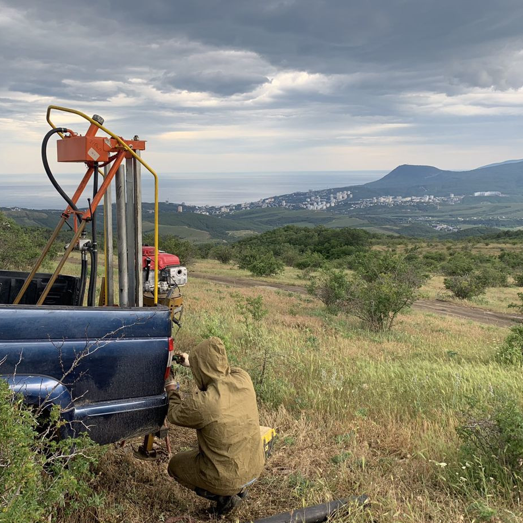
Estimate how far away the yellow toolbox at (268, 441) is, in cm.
419.5
